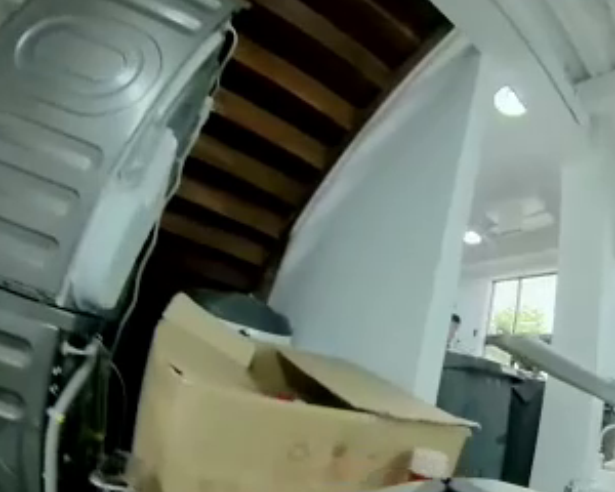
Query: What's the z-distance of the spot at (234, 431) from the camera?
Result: ~0.36 meters
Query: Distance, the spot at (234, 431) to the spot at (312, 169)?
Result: ~1.68 meters
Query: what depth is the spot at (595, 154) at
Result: ~1.29 meters
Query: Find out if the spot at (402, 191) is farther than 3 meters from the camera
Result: nope
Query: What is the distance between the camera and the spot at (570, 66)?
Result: ~1.25 meters
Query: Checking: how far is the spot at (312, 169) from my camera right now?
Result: ~1.90 meters
